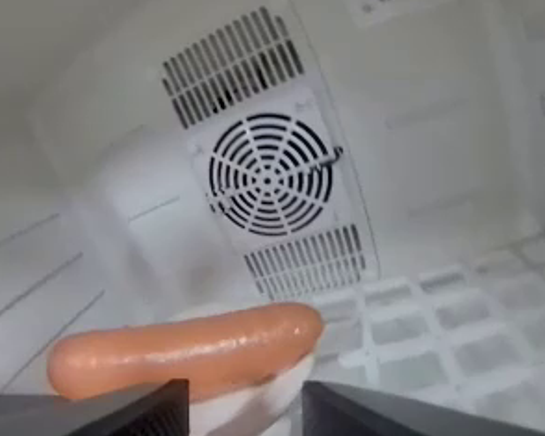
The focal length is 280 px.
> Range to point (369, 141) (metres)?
Approximately 0.168 m.
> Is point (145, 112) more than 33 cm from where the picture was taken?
No
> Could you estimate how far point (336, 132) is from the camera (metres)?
0.168 m from the camera.
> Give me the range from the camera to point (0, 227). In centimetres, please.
I'd estimate 14.3 cm.
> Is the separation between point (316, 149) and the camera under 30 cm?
Yes
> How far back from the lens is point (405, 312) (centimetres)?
I'd estimate 14.8 cm.
